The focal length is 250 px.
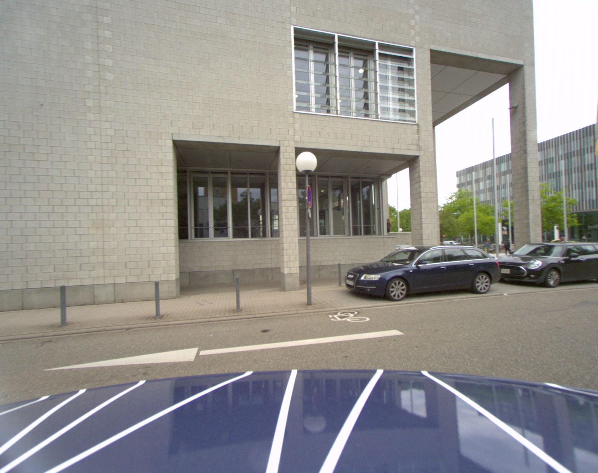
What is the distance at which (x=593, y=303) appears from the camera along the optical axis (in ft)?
22.4

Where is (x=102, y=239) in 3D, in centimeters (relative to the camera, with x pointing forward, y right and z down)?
(697, -550, 9)

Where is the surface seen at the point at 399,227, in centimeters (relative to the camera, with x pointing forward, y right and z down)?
(3325, 1301, -113)

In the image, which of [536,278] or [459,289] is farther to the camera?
[536,278]

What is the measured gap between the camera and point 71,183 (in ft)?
22.4

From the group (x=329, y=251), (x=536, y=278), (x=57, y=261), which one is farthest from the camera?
(x=329, y=251)

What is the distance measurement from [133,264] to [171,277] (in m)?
1.08

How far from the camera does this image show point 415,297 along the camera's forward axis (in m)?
6.92

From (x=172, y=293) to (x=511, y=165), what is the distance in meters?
14.8

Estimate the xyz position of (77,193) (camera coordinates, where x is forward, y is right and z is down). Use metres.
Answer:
(6.85, -6.05, -1.15)

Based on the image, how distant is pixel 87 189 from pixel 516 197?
16.1 meters

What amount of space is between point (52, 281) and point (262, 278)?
6435 mm

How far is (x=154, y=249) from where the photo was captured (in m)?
7.30

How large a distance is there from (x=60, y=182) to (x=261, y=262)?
669cm

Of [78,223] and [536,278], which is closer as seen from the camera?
[78,223]

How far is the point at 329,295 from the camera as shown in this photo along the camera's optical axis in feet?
27.0

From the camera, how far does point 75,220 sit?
6828mm

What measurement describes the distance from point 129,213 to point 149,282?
204cm

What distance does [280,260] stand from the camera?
8720 mm

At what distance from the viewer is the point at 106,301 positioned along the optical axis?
22.7ft

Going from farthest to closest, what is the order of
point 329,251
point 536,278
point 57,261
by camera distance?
point 329,251 > point 536,278 > point 57,261

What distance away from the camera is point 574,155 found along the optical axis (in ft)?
213
